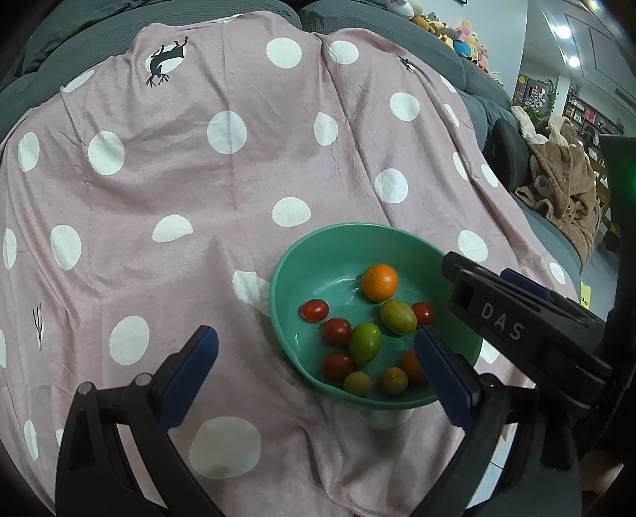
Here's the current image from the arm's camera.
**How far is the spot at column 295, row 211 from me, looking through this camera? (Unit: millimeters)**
~417 mm.

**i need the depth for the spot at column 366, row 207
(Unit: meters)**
~0.436 m.

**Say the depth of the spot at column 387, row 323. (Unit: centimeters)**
~25.3 cm.

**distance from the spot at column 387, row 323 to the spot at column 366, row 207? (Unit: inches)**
~9.7 in.

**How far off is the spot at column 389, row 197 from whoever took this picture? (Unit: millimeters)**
~425 mm.

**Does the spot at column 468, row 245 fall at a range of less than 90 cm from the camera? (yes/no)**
Yes.

